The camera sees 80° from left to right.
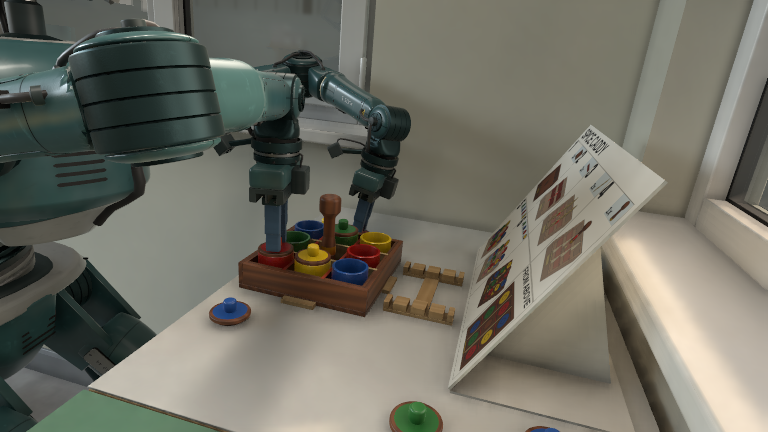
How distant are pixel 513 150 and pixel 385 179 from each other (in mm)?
305

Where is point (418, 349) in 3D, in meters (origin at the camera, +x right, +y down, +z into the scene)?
(0.043, 0.168, 0.573)

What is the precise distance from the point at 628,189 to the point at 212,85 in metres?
0.380

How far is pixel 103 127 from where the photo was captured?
0.290 m

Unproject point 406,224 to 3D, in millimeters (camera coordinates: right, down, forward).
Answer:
(50, 19, 1004)

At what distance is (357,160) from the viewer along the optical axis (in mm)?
1059

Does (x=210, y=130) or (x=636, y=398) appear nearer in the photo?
(x=210, y=130)

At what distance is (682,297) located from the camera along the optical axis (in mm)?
482

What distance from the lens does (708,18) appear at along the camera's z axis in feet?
2.224

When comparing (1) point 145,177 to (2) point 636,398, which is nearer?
(2) point 636,398

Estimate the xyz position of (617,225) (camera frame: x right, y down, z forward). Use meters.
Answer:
(0.207, 0.008, 0.404)

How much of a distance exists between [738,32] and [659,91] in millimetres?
123

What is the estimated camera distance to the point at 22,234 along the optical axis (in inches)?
22.93

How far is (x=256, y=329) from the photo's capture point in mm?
585

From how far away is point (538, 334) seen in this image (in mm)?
542

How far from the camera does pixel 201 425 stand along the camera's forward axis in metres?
0.437

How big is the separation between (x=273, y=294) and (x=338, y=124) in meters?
0.557

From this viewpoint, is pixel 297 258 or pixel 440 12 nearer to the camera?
pixel 297 258

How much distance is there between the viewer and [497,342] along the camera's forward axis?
468 millimetres

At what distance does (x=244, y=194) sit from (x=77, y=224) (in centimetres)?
55.6

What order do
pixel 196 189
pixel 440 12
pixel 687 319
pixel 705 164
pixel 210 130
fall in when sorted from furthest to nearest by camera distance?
pixel 196 189 → pixel 440 12 → pixel 705 164 → pixel 687 319 → pixel 210 130

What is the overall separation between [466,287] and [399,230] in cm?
25.8

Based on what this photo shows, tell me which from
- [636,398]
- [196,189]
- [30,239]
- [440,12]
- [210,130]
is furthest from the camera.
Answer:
[196,189]
